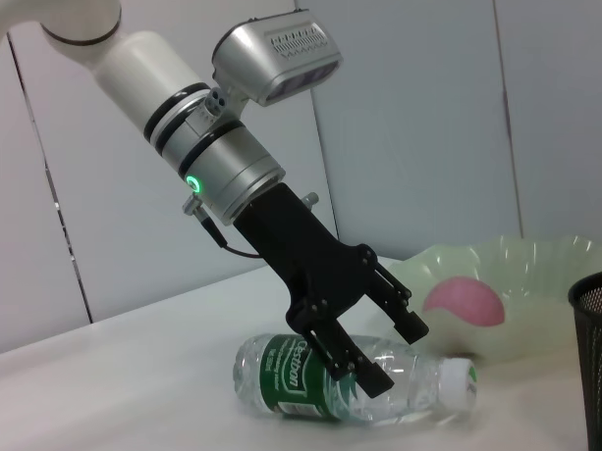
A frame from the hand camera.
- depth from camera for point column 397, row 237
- 85.3 centimeters.
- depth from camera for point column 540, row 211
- 61.3 centimeters.
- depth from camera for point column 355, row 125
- 86.8 centimeters.
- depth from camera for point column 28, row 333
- 79.6 centimeters.
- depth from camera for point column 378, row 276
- 38.5 centimeters.
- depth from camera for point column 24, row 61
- 76.3 centimeters.
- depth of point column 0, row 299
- 78.0 centimeters.
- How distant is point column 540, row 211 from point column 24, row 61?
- 64.4 centimeters.
